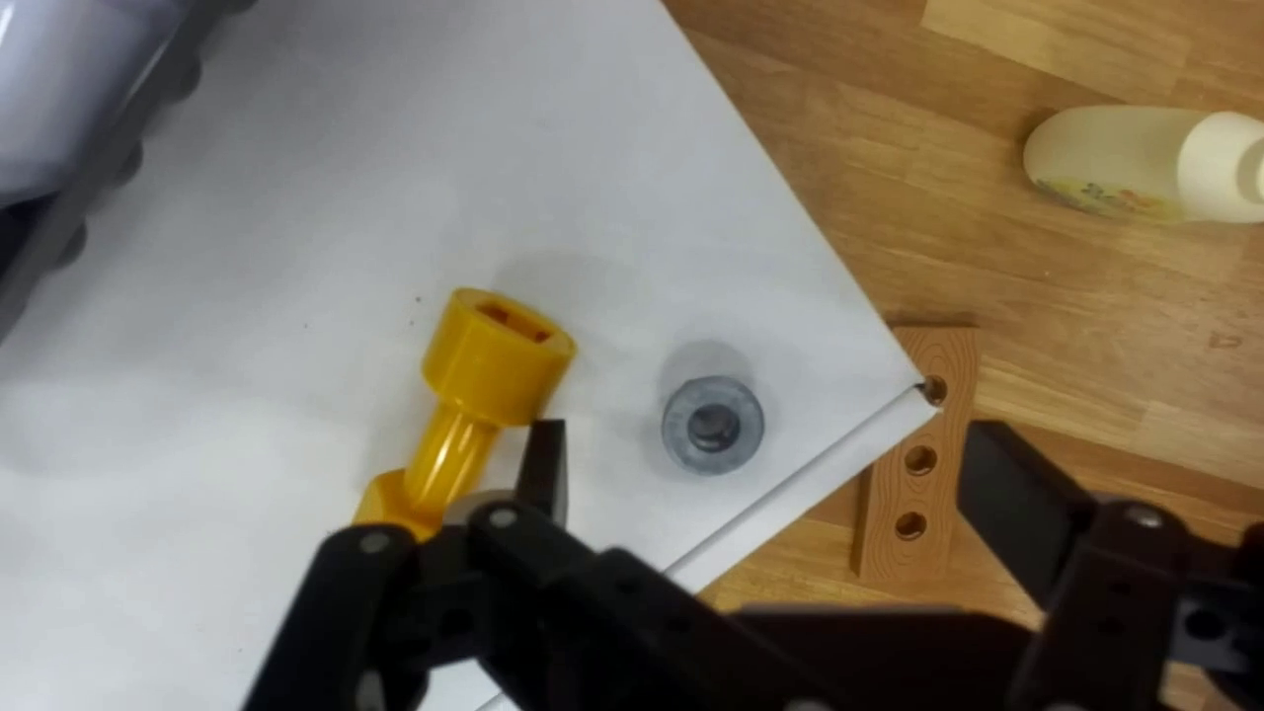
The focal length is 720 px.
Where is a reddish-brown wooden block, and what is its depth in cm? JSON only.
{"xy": [914, 491], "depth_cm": 31.3}
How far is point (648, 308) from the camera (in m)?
0.17
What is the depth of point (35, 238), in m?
0.12
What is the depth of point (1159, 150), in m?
0.22
